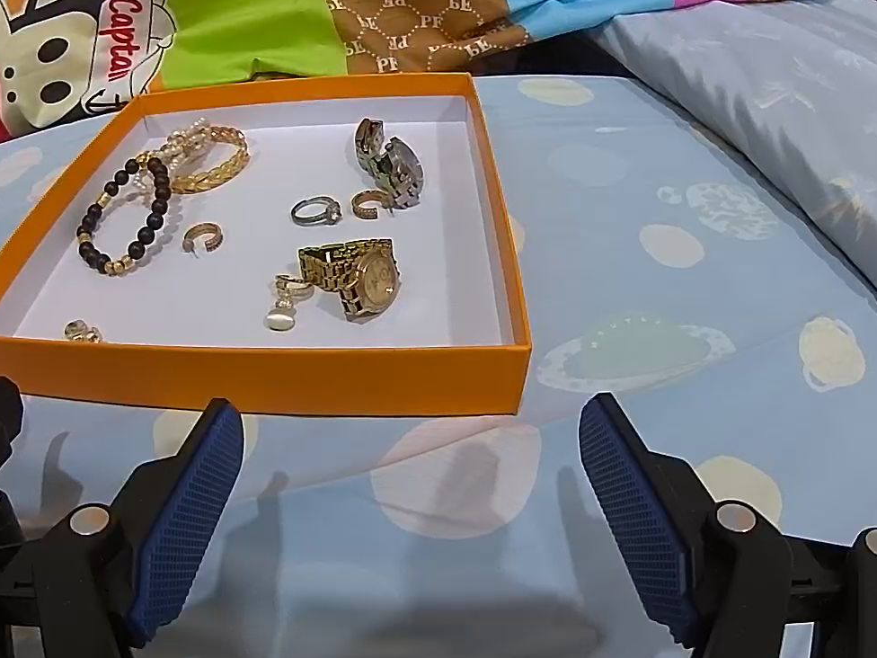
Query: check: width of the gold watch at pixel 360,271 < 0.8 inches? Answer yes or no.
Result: no
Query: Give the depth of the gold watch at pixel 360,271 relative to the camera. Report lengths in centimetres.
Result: 19.8
